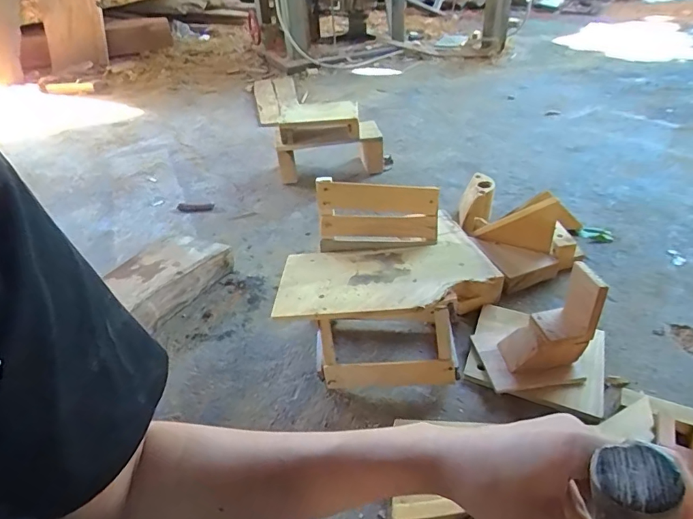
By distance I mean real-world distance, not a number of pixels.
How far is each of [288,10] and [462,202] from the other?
1.862 metres

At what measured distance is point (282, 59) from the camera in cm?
268.8

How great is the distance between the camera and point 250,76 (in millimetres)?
2560

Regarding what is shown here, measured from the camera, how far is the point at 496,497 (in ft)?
0.819

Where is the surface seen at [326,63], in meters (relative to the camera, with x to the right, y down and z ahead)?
(-0.117, -1.153, 2.650)

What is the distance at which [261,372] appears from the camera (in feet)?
2.627

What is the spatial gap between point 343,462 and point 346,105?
1.339 metres

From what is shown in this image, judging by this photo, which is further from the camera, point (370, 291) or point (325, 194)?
point (325, 194)

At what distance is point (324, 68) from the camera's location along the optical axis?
257.9 centimetres

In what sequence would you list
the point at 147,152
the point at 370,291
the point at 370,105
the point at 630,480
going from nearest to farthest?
the point at 630,480 < the point at 370,291 < the point at 147,152 < the point at 370,105

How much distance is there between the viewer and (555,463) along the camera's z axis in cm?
24.2

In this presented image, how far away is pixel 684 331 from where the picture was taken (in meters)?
0.843

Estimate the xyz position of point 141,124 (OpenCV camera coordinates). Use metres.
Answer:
(-0.882, -0.584, 1.943)

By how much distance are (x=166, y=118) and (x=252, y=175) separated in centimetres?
83.6

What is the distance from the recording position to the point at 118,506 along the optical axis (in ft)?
0.940

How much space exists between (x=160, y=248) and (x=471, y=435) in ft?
2.982

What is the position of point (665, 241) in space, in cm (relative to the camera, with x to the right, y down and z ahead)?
(77.6, -4.4, 109.5)

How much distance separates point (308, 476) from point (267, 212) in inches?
41.68

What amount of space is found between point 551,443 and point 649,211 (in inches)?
47.02

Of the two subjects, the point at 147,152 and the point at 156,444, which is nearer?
the point at 156,444

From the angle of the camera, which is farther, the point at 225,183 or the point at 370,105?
the point at 370,105

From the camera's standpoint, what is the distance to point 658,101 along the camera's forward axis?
79.18 inches

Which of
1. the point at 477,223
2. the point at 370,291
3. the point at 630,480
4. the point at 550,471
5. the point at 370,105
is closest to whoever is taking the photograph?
the point at 630,480
